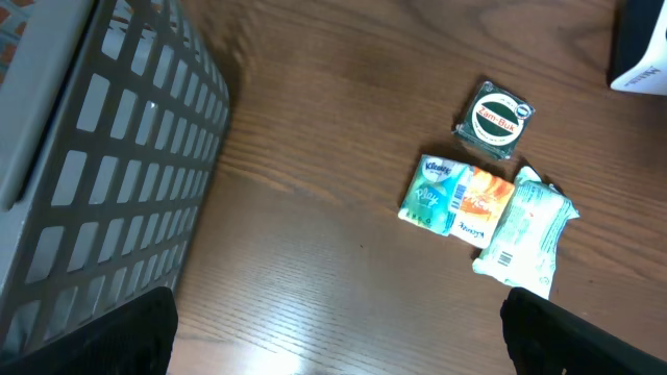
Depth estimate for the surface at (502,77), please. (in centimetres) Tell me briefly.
The depth of the surface at (502,77) is 38.4 centimetres.
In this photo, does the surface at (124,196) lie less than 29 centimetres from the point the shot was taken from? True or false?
True.
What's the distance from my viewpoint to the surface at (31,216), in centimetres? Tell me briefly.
From where the picture was taken, the surface at (31,216) is about 13.8 centimetres away.
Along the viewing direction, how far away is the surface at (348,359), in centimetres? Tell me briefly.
Relative to the camera, the surface at (348,359) sits at a depth of 37.6 centimetres.
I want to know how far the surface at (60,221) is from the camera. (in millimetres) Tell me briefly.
From the lens, the surface at (60,221) is about 157 millimetres away.
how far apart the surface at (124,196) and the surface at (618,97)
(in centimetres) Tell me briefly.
Straight-line distance, the surface at (124,196) to the surface at (618,97): 49.6 centimetres.
